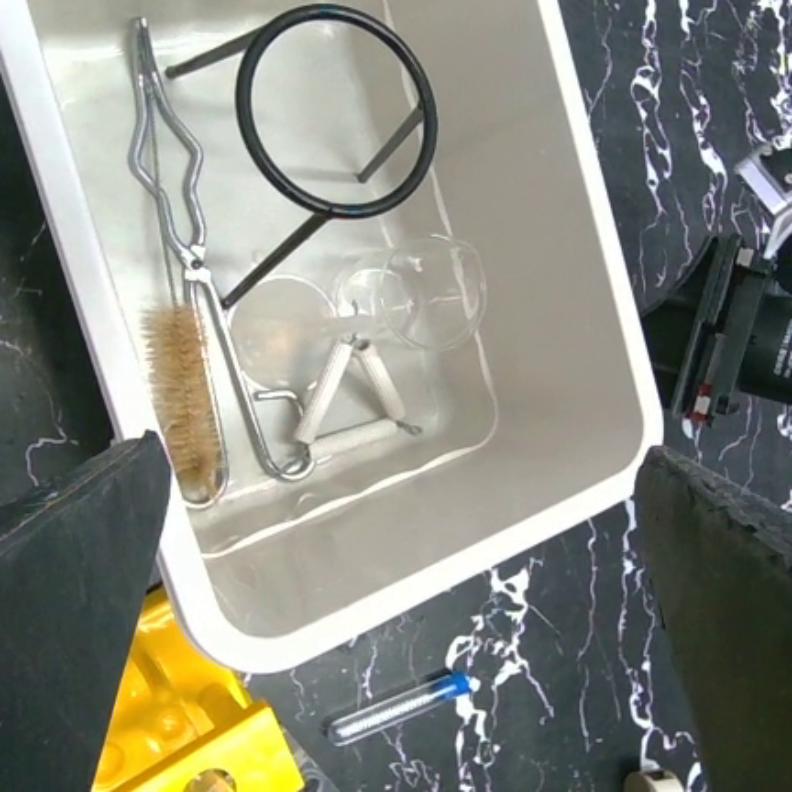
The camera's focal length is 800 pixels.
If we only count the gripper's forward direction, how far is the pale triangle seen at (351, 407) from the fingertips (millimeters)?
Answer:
175
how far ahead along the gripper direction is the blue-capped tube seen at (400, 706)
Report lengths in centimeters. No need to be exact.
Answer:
5
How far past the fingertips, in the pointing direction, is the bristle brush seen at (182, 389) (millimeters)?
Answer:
150
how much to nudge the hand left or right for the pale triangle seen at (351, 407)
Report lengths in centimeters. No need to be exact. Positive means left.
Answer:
3
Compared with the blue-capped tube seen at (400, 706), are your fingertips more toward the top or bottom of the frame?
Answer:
Top.
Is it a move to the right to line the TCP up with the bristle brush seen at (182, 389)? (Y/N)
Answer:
N.
